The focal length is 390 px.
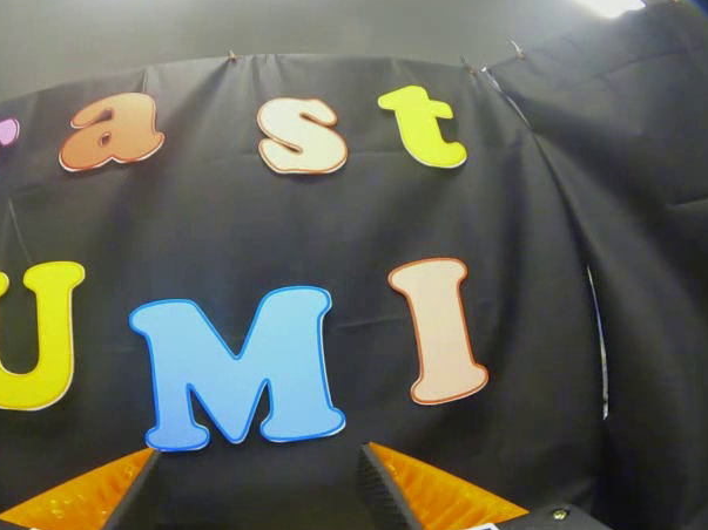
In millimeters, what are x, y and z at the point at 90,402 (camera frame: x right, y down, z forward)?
(-416, 255, 457)

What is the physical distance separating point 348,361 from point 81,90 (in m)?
0.91

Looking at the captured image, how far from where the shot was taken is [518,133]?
2.798ft

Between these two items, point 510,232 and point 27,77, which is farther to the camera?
point 27,77

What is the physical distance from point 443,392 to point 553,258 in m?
0.41

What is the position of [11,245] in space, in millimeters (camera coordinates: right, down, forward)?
(-608, -60, 466)

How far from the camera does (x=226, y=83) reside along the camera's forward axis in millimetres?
741

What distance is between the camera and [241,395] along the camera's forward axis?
1.790ft

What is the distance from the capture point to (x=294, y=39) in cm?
136.8

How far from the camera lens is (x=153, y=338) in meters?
0.52

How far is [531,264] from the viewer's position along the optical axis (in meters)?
0.75

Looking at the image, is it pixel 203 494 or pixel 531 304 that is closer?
pixel 203 494

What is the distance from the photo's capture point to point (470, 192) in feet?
2.60

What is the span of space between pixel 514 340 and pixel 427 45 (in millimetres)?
1388

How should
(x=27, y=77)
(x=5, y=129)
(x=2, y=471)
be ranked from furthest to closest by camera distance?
(x=27, y=77) > (x=5, y=129) > (x=2, y=471)

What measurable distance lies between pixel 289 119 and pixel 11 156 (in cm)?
61.9

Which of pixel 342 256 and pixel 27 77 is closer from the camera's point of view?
pixel 342 256

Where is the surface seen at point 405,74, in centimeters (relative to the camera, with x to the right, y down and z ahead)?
(17.9, -59.1, 90.7)

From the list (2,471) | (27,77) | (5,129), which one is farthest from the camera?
(27,77)

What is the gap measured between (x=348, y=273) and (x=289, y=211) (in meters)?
0.17

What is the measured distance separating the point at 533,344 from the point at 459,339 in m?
0.18

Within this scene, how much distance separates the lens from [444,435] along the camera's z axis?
0.63 meters

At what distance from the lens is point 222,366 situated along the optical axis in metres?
0.55
